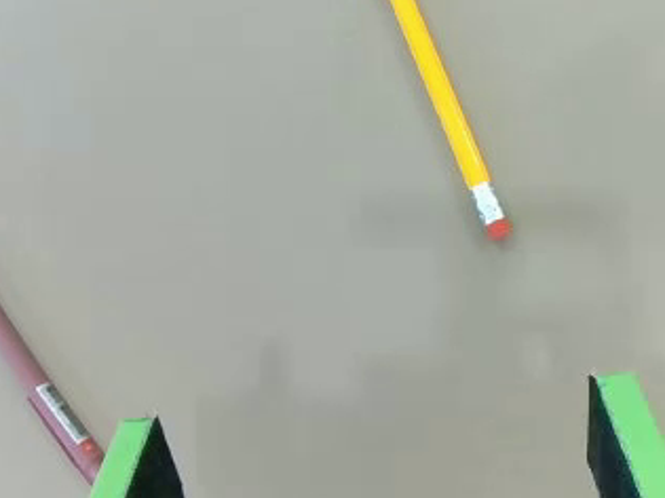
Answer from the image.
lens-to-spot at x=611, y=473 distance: 12.4 centimetres
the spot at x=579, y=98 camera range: 24.2 centimetres
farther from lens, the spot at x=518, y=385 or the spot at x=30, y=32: the spot at x=30, y=32
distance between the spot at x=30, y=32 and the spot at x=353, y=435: 20.1 centimetres
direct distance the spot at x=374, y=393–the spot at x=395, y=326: 2.4 centimetres
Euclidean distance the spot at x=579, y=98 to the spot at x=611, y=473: 15.3 centimetres
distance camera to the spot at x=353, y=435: 25.4 centimetres
